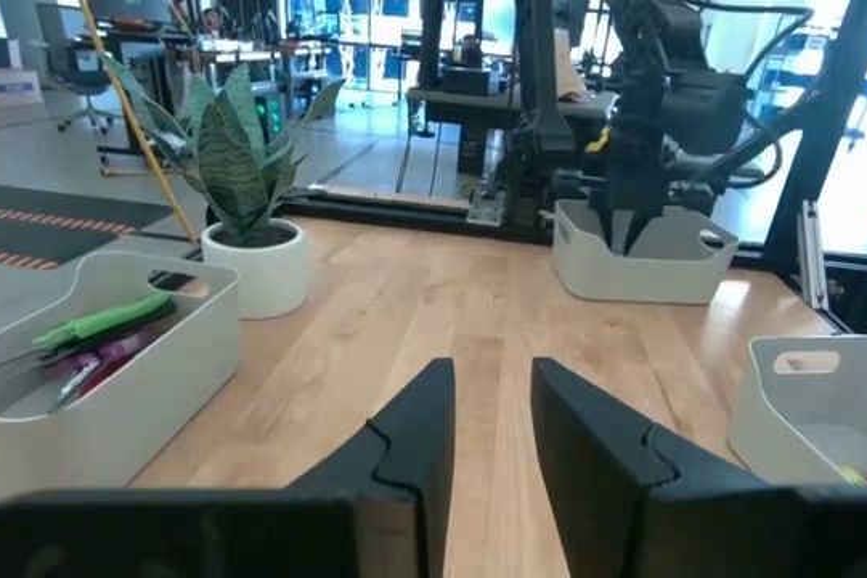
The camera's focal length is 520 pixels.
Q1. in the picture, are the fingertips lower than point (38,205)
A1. Yes.

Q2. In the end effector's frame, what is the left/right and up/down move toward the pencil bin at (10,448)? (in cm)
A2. To center the pencil bin at (10,448) on the tool axis, the gripper moves 22.9 cm to the left and 10.6 cm down.

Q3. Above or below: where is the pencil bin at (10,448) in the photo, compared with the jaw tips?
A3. The pencil bin at (10,448) appears below the jaw tips in the photo.

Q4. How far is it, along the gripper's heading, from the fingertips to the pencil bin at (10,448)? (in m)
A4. That'd be 0.118 m.

